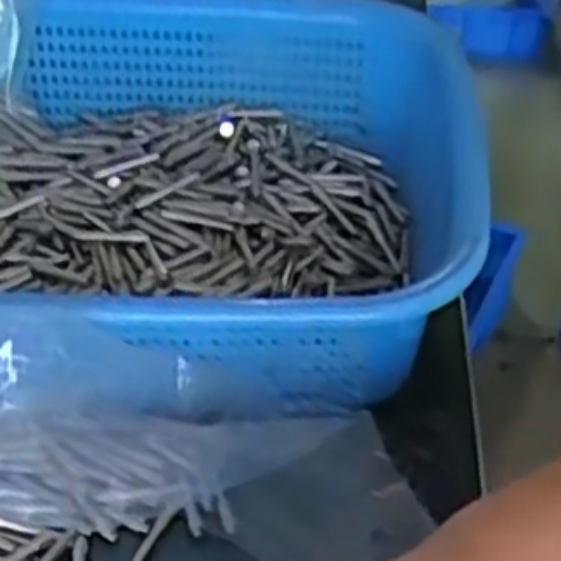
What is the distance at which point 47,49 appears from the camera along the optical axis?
0.503m

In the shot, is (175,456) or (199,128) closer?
(175,456)

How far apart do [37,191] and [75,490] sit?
0.169m

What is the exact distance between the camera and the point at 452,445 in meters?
0.391

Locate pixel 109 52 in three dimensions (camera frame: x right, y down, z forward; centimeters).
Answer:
(-7.9, -10.5, 50.3)

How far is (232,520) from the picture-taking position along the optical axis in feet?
1.154

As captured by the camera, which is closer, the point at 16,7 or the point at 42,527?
the point at 42,527

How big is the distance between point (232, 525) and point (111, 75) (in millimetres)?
245

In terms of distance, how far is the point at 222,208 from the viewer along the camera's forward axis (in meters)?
0.441

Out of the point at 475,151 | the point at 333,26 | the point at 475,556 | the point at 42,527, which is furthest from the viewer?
the point at 333,26

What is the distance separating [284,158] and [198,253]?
7.7cm

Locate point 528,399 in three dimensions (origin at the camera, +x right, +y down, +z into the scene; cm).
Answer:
(39.1, 18.7, 167.5)

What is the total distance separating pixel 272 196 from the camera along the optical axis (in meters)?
0.454

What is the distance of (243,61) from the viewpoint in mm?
498

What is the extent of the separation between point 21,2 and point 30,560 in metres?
0.262

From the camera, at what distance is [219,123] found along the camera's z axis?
0.487m

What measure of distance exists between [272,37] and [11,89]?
122 mm

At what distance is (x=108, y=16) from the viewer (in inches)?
19.48

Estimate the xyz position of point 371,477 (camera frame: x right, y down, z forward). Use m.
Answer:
(0.030, 0.065, 0.354)

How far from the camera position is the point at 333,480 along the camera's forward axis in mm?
355

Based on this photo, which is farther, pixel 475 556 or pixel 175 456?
pixel 175 456

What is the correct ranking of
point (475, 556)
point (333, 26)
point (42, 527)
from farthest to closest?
point (333, 26), point (42, 527), point (475, 556)

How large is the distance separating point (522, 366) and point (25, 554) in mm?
1359
